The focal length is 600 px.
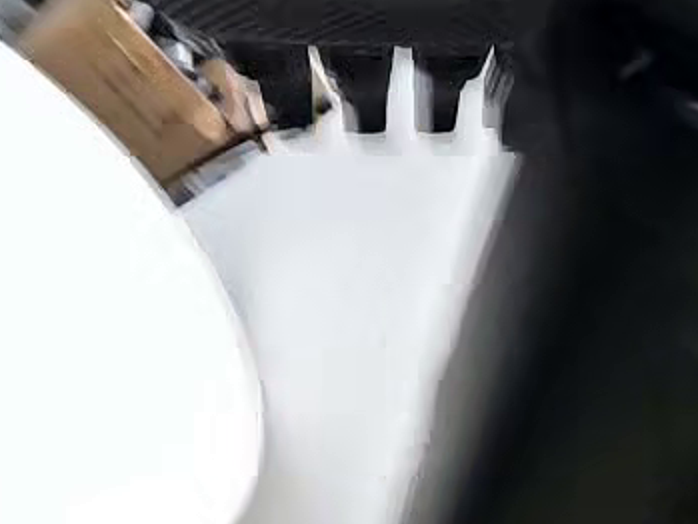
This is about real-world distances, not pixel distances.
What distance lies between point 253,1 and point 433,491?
0.596ft

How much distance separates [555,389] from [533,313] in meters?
0.02

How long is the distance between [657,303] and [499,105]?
0.09 metres

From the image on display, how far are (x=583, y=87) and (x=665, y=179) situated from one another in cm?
3.1

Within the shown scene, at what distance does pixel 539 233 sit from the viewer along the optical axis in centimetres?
16.2

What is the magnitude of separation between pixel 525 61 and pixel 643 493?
0.15 meters

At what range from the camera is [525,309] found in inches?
6.77

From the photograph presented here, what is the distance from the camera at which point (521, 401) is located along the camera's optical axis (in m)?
0.18

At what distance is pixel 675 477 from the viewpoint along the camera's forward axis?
0.17m

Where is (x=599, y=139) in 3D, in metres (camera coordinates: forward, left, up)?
(0.142, -0.062, 0.030)

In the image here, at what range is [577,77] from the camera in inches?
4.72

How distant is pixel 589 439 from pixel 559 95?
0.10 meters

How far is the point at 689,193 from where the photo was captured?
0.457ft

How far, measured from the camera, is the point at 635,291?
0.508 feet

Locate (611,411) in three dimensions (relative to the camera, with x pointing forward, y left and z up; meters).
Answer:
(0.169, -0.074, -0.042)

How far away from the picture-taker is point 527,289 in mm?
170

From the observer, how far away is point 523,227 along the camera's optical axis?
166 mm

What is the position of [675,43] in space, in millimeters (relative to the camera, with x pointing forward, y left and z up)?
(74, -43, 29)
